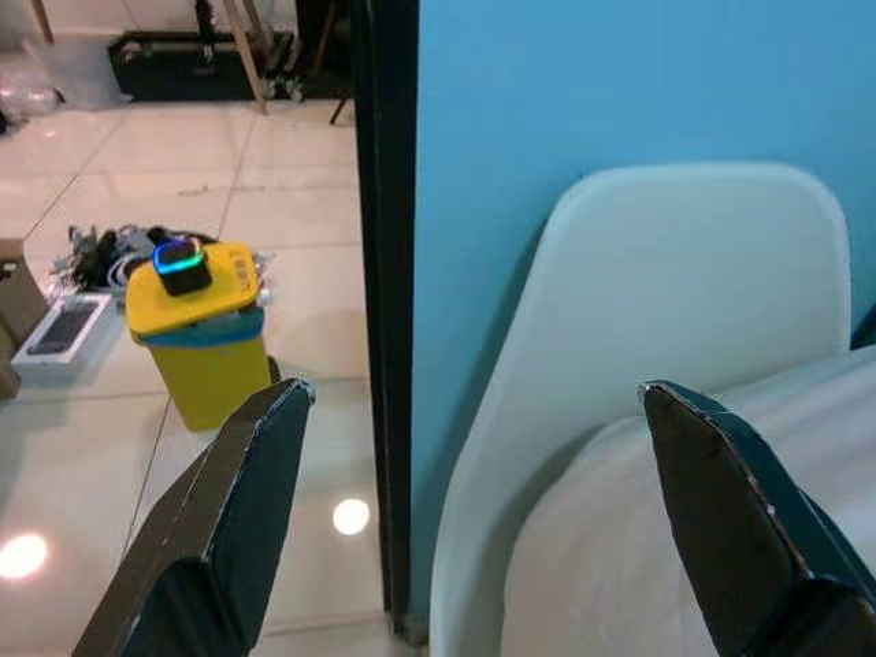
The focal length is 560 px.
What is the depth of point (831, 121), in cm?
36.1
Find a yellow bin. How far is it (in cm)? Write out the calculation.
Position in the image: (201, 336)
Endpoints: (153, 354), (263, 321)
Apparent size = sqrt((263 - 153)**2 + (354 - 321)**2) = 115 px
Physical size ~ 18.1 cm
Depth = focal length * physical size / apparent size = 560 * 18.1 / 115 = 88.1 cm
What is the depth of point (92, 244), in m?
1.423
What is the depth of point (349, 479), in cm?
98.8
